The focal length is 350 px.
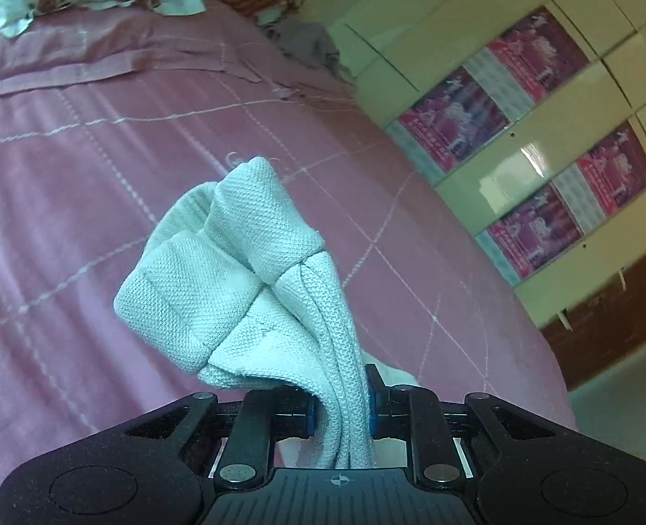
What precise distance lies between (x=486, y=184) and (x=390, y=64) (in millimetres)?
792

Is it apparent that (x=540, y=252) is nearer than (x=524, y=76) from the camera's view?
No

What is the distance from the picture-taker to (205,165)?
0.335 meters

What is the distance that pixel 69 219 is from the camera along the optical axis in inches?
7.75

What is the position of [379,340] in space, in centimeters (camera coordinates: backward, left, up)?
(-35.9, -6.0, -8.2)

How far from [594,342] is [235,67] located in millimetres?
3037

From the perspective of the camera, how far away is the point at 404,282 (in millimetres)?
485

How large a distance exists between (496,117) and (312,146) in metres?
1.406

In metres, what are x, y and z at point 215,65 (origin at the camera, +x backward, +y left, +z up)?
(-0.478, 0.174, 0.319)

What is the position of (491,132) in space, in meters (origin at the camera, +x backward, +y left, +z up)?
(-1.529, -0.838, 0.674)

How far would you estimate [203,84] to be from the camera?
16.76 inches

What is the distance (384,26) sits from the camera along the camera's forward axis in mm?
1468

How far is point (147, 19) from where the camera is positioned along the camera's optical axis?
373 mm

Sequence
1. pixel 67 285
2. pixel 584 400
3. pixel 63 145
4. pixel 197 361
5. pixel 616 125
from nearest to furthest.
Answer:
pixel 197 361, pixel 67 285, pixel 63 145, pixel 616 125, pixel 584 400

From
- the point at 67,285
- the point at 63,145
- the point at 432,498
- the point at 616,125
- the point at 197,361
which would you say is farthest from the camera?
the point at 616,125

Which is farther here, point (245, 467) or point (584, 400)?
point (584, 400)

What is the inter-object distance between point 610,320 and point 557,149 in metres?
1.617

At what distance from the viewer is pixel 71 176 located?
213 mm

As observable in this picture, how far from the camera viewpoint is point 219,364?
0.310ft

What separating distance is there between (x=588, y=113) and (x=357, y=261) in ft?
5.778

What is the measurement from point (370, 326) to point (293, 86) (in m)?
0.558

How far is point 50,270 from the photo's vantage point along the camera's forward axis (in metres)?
0.170

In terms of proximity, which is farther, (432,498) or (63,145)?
(63,145)
